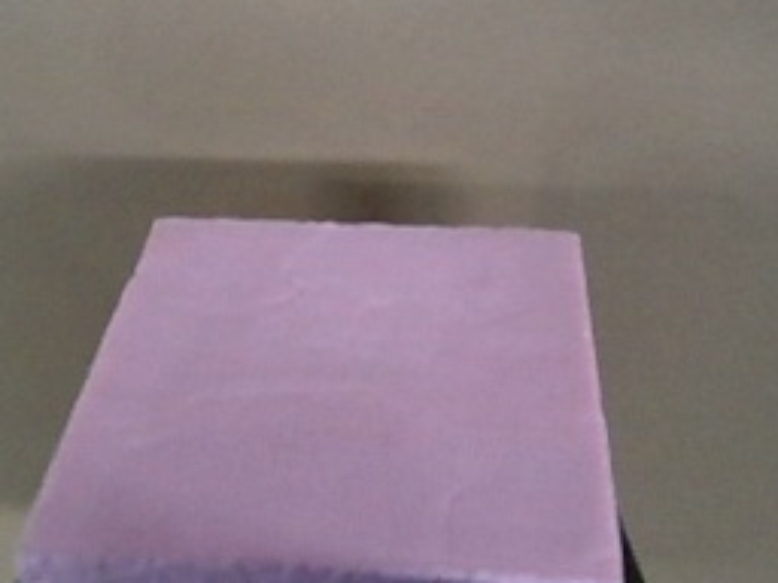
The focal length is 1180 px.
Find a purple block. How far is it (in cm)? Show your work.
Pixel: (323, 560)
Opposite edges: (28, 532), (615, 532)
Apparent size = 615 − 28 = 587 px
Real size ≈ 5.7 cm
Distance from the camera = focal length × real size ÷ apparent size = 1180 × 5.7 ÷ 587 = 11.5 cm
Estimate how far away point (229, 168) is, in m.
0.20
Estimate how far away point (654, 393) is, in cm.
21.7
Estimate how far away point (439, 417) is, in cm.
12.6
